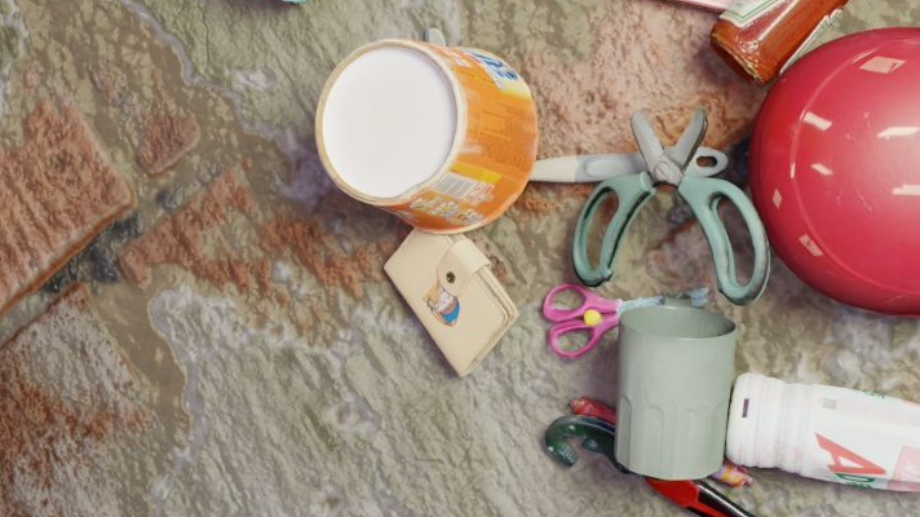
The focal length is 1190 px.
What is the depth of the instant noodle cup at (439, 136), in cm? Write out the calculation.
Edge pixels: (315, 136), (538, 136)
Actual size across the line of sight ~ 16.7 cm
Size in pixels = 538 - 315 = 223 px
Distance from the camera = focal length * actual size / size in pixels = 1190 * 16.7 / 223 = 89.1 cm
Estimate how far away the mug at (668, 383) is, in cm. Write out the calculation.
Edge pixels: (675, 307), (675, 480)
Actual size across the line of sight ~ 12.6 cm
Size in pixels = 480 - 307 = 173 px
Distance from the camera = focal length * actual size / size in pixels = 1190 * 12.6 / 173 = 86.7 cm
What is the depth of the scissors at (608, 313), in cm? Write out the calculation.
Edge pixels: (543, 298), (707, 303)
Actual size across the line of sight ~ 12.9 cm
Size in pixels = sqrt((707 - 543)**2 + (303 - 298)**2) = 164 px
Distance from the camera = focal length * actual size / size in pixels = 1190 * 12.9 / 164 = 93.6 cm
